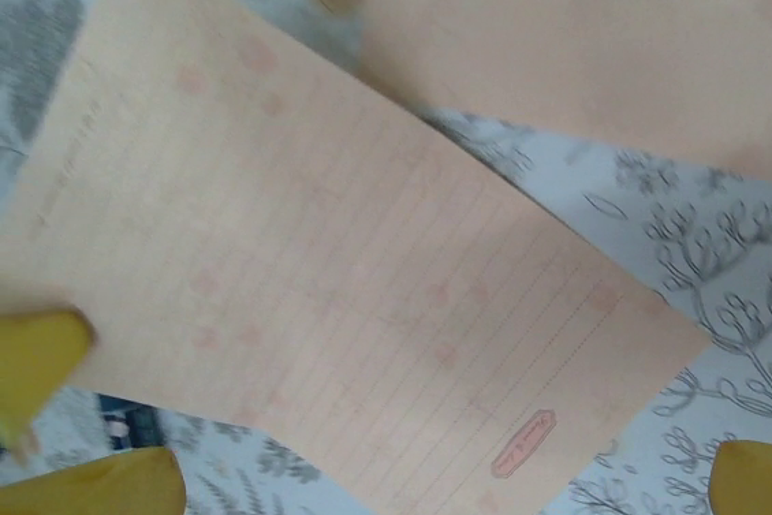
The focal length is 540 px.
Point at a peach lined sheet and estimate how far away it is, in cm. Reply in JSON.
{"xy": [290, 261], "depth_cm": 18.6}
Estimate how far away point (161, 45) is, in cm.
16.0
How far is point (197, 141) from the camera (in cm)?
16.9
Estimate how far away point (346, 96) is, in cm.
17.2
